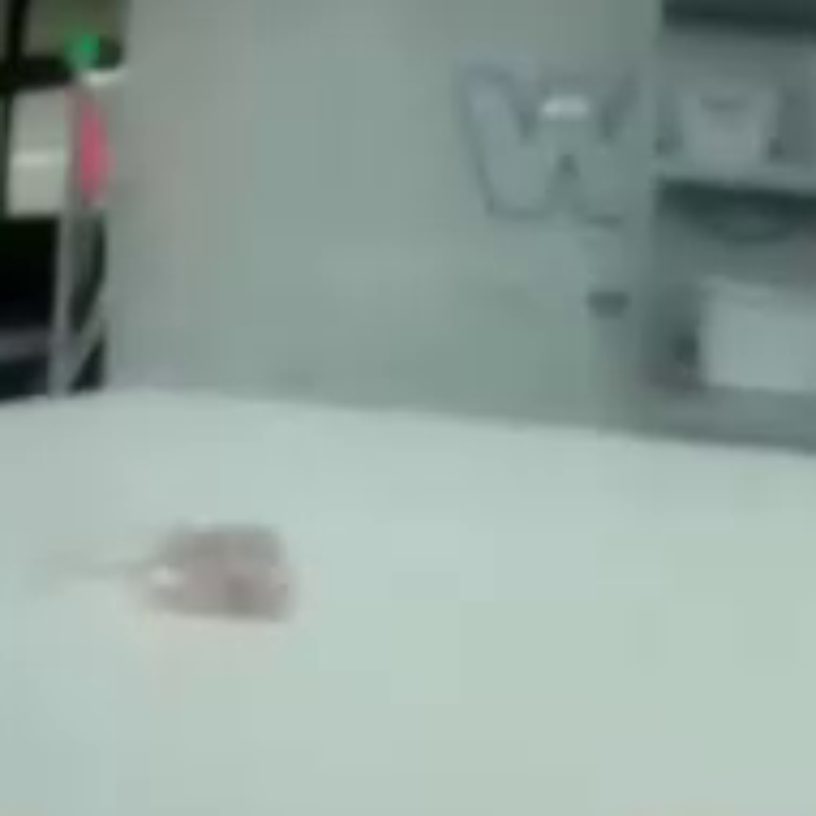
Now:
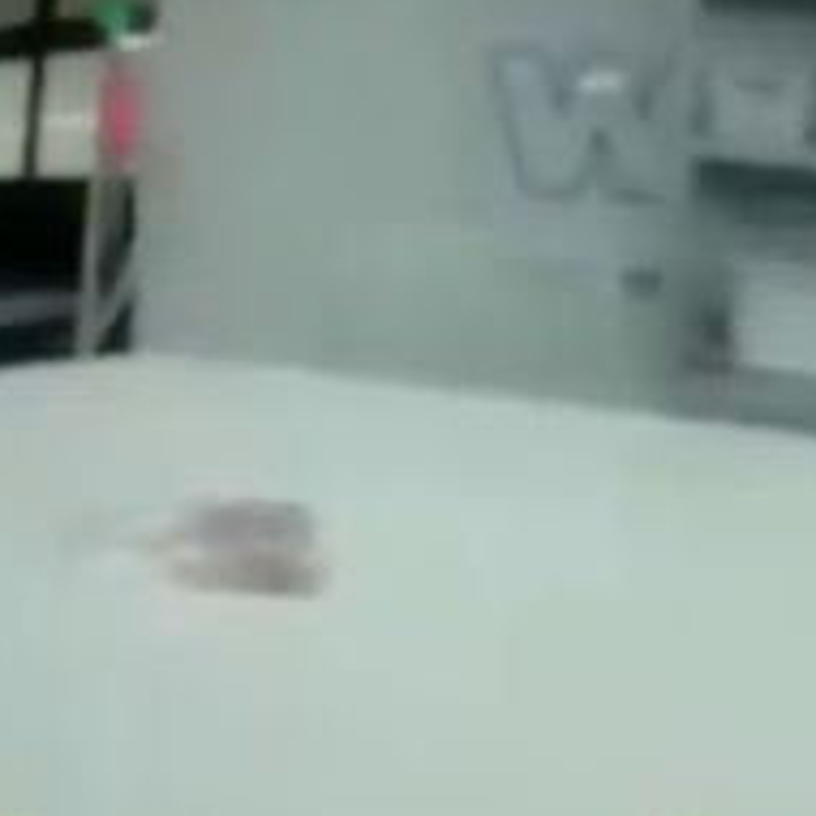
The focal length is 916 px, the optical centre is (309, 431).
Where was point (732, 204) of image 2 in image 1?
[697, 222]
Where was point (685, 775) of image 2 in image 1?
[652, 774]
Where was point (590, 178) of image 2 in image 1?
[558, 201]
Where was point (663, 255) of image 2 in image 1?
[630, 276]
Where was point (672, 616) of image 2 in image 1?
[640, 626]
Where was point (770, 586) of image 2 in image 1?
[738, 594]
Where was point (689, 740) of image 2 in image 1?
[656, 742]
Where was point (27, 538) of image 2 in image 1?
[8, 568]
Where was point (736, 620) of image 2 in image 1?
[704, 628]
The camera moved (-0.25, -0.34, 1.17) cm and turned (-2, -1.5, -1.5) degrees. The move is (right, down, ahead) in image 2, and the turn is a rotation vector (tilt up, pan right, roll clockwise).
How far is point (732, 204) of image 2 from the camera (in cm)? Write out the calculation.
Match in image 1: (697, 222)
Lens distortion: too large to triangulate
Depth by eye ≈ 210.3 cm
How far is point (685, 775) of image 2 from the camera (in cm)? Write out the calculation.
Match in image 1: (652, 774)
Lens distortion: too large to triangulate
Depth by eye ≈ 25.0 cm
